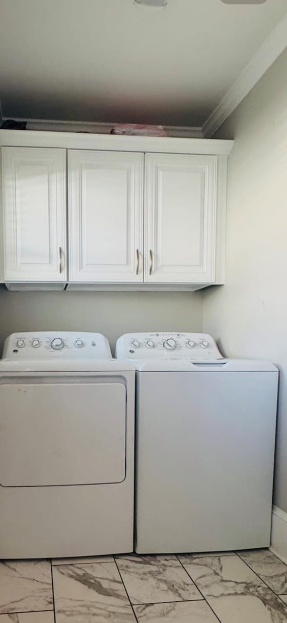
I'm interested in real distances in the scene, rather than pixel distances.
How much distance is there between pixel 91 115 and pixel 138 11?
975 millimetres

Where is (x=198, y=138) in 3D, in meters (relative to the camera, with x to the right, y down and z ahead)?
(0.34, -1.08, 3.03)

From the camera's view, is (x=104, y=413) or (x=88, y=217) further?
(x=88, y=217)

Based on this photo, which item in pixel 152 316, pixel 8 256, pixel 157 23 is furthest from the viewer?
pixel 152 316

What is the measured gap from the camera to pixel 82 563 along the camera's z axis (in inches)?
76.7

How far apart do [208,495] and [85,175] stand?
1711 mm

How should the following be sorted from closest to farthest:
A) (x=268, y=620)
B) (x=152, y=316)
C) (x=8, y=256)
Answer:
(x=268, y=620)
(x=8, y=256)
(x=152, y=316)

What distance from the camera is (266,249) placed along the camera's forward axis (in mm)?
2215

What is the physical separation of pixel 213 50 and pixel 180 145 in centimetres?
56

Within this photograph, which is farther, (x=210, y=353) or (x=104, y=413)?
(x=210, y=353)

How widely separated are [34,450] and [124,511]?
1.51ft

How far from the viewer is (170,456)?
2.03 m

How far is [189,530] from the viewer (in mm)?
2029

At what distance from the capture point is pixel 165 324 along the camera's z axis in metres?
3.06

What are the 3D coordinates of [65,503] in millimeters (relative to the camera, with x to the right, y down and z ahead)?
(-322, 791, 1981)

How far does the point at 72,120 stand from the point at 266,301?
5.36 ft

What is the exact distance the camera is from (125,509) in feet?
6.65

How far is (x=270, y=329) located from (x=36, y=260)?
49.4 inches

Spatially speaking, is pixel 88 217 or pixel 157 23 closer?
pixel 157 23

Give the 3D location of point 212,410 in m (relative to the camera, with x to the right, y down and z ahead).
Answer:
(0.30, 0.42, 2.06)

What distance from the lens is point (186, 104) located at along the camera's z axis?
2.71 m

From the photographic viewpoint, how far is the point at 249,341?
2.38 meters

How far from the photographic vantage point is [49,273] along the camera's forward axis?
2.58m
